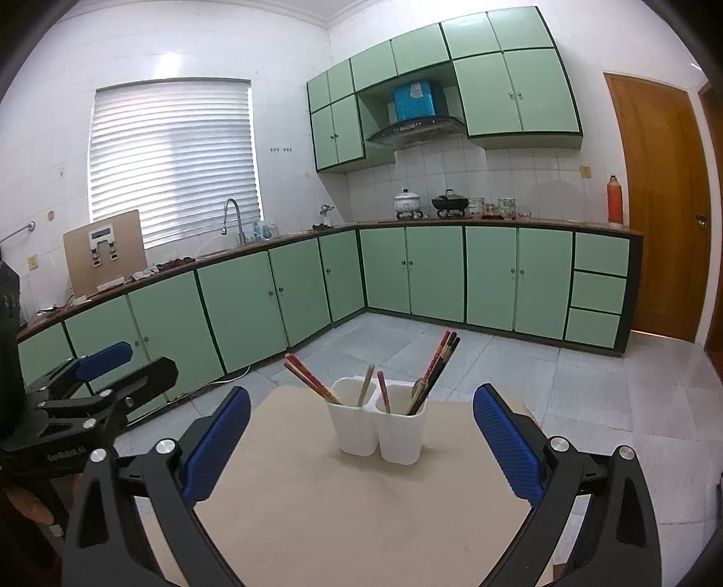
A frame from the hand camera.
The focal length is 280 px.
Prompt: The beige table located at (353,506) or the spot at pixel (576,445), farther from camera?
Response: The spot at pixel (576,445) is further away.

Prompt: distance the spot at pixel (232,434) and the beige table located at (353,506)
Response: Roughly 13.4 inches.

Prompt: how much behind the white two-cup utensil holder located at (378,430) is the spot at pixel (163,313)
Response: 34.0 inches farther.

